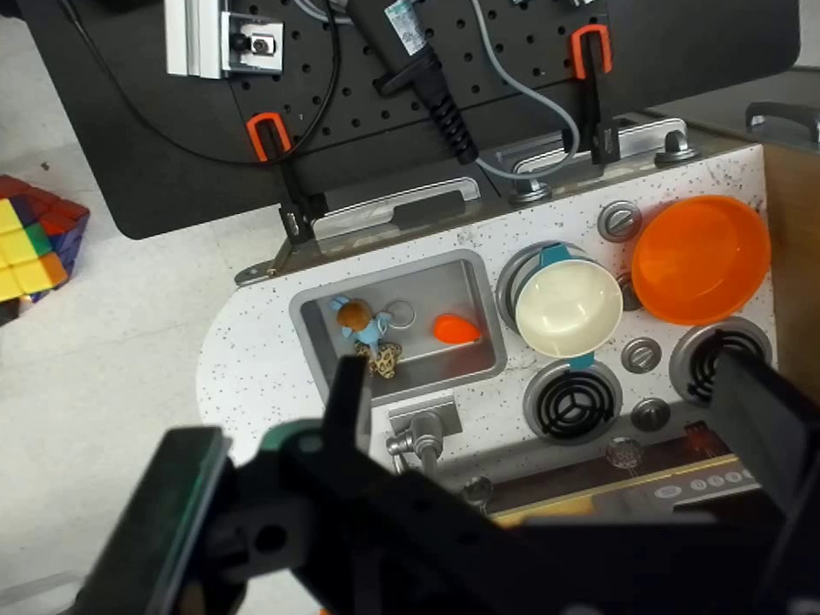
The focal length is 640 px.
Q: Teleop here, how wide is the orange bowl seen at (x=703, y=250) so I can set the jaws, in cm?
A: 15.8 centimetres
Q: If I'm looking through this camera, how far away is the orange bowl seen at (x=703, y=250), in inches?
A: 29.9 inches
